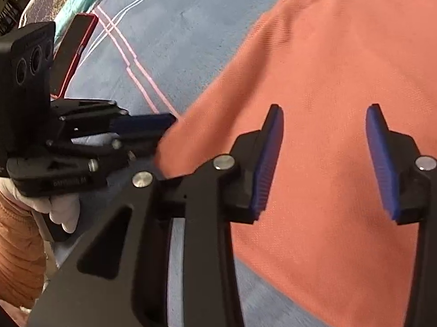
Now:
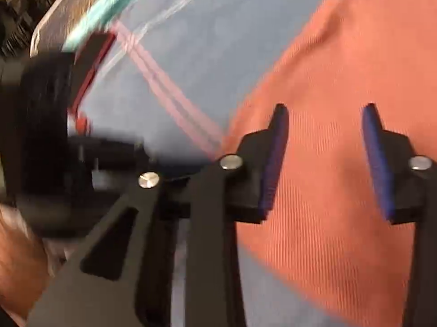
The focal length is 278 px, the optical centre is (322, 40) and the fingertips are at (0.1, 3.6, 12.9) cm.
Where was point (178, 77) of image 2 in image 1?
[152, 63]
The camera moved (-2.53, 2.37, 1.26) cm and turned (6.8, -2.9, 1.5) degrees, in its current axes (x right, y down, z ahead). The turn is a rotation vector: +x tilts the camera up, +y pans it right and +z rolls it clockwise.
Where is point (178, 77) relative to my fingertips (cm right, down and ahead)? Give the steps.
Match in image 1: (152, 63)
Lens distortion: large, but it mostly cancels out here
With the camera's turn undone = (152, 63) rotated by (-6.8, 2.9, -1.5) degrees = (169, 100)
Parallax in y = 100 − 77 = 23 px
Pixels from centre = 100 − 40 = 60 px
Depth = (focal length × move down − pixels from centre × move ahead) ÷ parallax = (278 × 2.37 − 60 × 1.26) ÷ 23 = (658.86 − 75.6) ÷ 23 = 583.26 ÷ 23 = 25.4 cm
Right of the camera ≈ -14.8 cm
Down from the camera ≈ 3.8 cm
From the fingertips = (right, down, depth) − fingertips = (-14.8, 3.8, 25.4) − (0.1, 3.6, 12.9) = (-14.9, 0.2, 12.5) cm
Would the fingertips close on that exact spot? no
